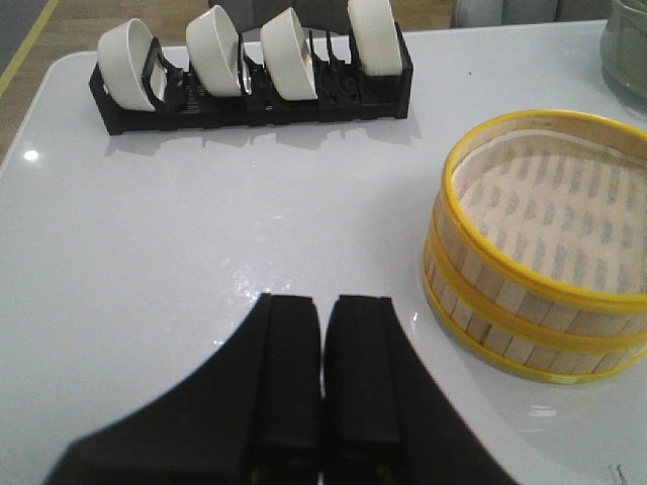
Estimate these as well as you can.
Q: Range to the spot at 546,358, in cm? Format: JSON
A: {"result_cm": 40.2}
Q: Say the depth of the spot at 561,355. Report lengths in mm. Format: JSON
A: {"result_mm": 393}
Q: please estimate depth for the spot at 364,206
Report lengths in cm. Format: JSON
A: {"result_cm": 57.2}
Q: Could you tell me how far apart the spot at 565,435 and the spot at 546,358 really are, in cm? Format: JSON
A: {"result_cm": 6.3}
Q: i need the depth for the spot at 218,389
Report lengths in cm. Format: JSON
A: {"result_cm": 7.8}
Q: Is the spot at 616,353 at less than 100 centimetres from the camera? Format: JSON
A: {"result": true}
